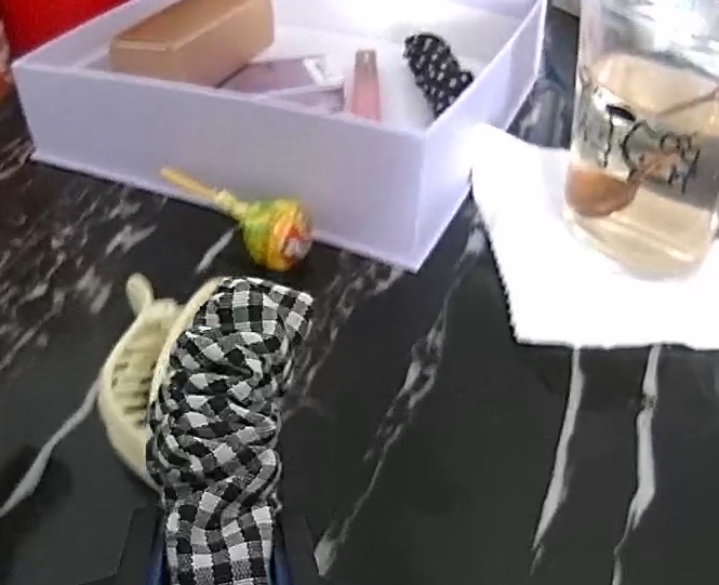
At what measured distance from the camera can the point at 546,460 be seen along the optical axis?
0.652ft

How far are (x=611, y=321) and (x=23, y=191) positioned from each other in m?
0.28

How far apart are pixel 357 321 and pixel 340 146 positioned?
0.213 ft

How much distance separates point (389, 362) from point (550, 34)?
372mm

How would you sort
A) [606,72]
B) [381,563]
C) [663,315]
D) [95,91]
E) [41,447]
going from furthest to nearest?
[95,91] → [663,315] → [606,72] → [41,447] → [381,563]

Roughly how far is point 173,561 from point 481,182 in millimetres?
242

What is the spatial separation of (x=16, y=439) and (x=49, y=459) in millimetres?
15

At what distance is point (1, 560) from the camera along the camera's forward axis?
0.530 feet

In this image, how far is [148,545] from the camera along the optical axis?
96mm

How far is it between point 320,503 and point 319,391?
0.137 feet

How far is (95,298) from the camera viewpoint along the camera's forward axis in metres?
0.25

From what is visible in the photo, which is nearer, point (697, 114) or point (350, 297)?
point (697, 114)

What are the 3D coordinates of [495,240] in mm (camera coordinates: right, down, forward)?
(58, -22, 276)

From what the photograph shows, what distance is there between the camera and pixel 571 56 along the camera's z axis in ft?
1.48

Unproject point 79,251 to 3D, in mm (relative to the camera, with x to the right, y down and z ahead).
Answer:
(-120, -19, 269)

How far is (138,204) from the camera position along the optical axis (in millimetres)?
294

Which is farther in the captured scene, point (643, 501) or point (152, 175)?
point (152, 175)

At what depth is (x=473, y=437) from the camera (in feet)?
0.67

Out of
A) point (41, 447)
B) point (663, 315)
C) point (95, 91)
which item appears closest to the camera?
point (41, 447)

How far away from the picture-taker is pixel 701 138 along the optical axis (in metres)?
0.21

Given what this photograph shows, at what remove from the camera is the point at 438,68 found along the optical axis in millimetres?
354

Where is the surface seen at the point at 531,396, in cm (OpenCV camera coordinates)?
(5.9, 3.3, 21.8)
